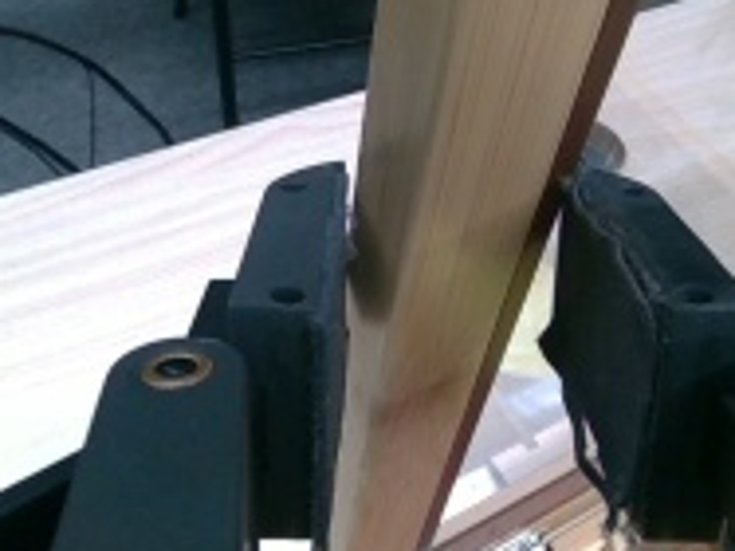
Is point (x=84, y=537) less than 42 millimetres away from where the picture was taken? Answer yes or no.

No

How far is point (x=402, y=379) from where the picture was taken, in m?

~0.121 metres

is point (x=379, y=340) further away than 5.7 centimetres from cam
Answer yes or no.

Yes

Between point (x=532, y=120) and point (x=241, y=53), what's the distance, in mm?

~1471 millimetres

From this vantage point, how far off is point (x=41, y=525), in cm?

~6.9 centimetres

